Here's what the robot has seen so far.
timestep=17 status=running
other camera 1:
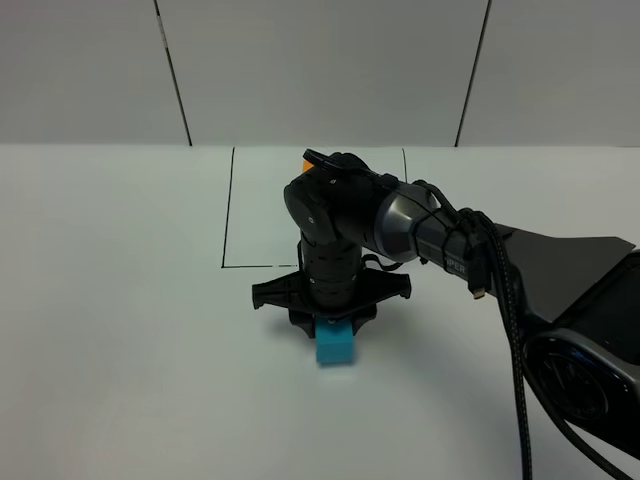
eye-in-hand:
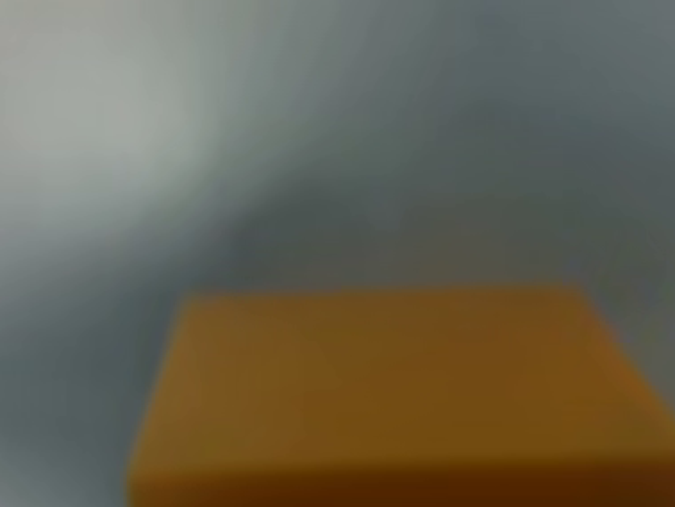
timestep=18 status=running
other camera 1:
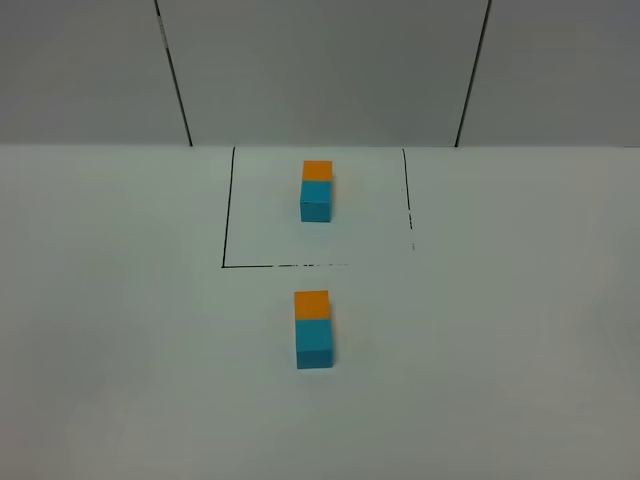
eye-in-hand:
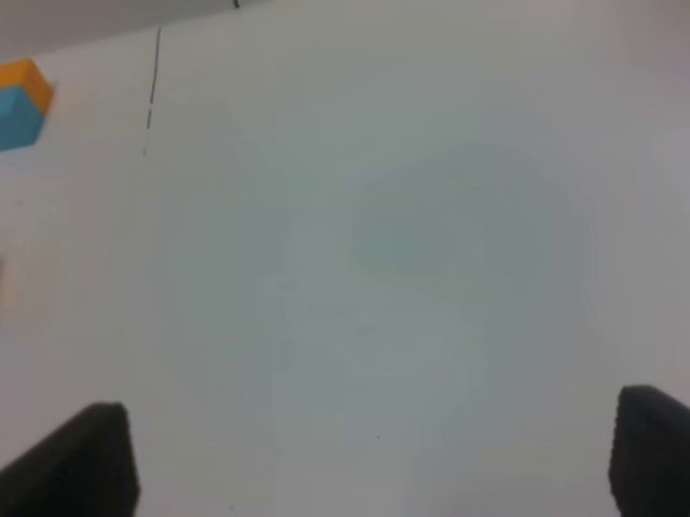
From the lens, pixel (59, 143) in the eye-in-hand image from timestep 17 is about 149 mm away.
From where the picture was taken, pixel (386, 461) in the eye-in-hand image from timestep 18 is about 369 mm away.
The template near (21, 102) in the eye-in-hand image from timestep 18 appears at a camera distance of 604 mm.
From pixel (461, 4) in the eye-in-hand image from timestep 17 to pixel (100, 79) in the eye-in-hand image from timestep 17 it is 49 mm.
